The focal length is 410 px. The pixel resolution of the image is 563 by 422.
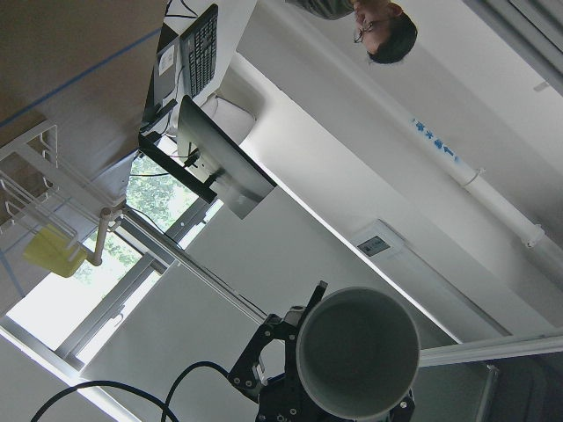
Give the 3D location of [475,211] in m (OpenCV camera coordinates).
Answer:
(1.205, -0.012, 2.545)

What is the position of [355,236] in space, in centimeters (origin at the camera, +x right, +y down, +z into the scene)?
(51.3, 15.8, 283.9)

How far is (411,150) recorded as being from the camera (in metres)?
2.50

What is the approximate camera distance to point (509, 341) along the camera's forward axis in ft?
2.73

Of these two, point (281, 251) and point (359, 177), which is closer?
point (359, 177)

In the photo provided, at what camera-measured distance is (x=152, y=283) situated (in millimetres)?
2622

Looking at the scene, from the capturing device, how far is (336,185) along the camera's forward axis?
8.657ft

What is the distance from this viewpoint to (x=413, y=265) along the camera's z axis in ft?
8.97

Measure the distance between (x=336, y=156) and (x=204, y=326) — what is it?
4.242 feet

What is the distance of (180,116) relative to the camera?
42.38 inches

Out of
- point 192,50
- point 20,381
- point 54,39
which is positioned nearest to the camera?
point 54,39

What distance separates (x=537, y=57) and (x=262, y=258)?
244.5 cm

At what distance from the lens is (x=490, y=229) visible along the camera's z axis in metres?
2.55

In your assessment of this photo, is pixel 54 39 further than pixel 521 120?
No

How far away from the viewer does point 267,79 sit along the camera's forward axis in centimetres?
231.5

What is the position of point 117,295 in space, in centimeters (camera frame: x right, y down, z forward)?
(-101.0, 50.7, 251.2)

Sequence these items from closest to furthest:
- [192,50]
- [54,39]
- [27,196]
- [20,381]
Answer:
[54,39]
[27,196]
[192,50]
[20,381]

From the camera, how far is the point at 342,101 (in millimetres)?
2435

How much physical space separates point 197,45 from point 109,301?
1.85 meters

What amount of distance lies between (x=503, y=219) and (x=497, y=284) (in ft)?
1.33

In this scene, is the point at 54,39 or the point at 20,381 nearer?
the point at 54,39

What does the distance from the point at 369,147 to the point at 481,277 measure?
1070mm

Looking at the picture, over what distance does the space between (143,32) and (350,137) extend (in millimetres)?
1820
